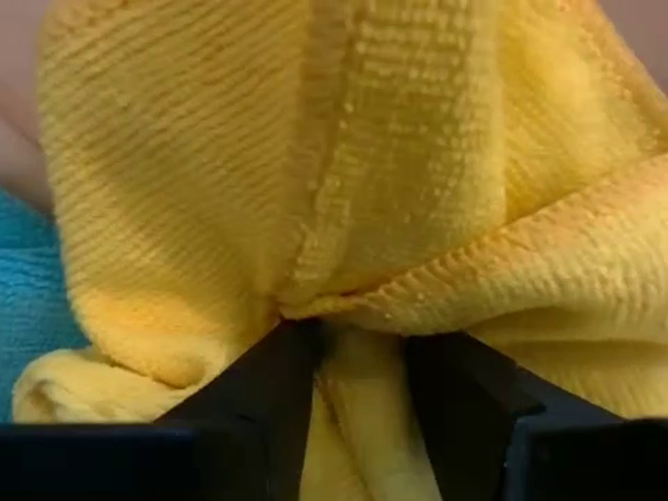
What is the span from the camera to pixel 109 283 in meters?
0.089

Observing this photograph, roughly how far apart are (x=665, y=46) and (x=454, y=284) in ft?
0.281

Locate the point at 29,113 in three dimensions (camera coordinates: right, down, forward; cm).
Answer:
(-6.6, -3.0, 9.6)

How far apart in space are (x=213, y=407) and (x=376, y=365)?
0.045 m

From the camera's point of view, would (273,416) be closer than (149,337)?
Yes

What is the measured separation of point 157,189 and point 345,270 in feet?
0.127

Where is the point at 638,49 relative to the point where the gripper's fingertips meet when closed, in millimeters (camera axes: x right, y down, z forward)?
(66, -68, 2)

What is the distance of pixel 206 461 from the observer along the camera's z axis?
0.119 feet

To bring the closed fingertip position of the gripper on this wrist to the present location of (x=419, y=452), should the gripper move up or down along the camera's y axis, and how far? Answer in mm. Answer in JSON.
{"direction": "down", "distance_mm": 24}

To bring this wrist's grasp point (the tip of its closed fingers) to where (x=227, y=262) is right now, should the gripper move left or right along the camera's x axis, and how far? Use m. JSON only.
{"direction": "left", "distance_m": 0.028}

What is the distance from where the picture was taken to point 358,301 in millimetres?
87

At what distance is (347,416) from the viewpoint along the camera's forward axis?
0.098 meters

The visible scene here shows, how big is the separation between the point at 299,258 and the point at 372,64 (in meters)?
0.036

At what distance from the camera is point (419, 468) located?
9.8 cm

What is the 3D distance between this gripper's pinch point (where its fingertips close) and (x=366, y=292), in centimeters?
2.4

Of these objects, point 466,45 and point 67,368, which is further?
point 67,368

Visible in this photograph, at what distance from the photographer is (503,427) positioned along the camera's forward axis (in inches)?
2.44

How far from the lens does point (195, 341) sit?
0.093m

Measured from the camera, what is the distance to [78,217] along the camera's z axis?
84 millimetres

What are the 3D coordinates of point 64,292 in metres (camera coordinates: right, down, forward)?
(-0.061, 0.010, 0.100)

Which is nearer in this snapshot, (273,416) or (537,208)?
(273,416)

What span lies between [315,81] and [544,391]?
0.059 meters

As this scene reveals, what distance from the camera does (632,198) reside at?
0.274 feet

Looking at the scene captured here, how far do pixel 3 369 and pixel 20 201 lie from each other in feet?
0.128

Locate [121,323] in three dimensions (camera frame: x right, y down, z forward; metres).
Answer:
(-0.043, 0.015, 0.091)
